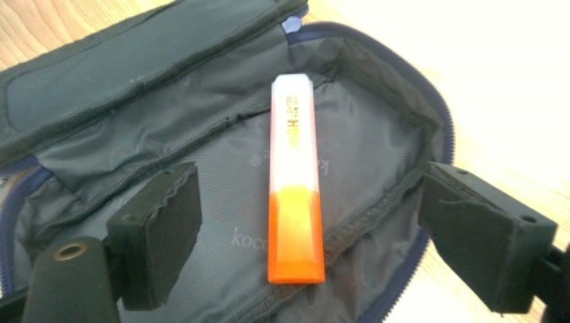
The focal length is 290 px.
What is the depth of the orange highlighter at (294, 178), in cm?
14.5
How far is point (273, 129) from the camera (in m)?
0.162
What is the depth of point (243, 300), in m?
0.130
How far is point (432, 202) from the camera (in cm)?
8.8
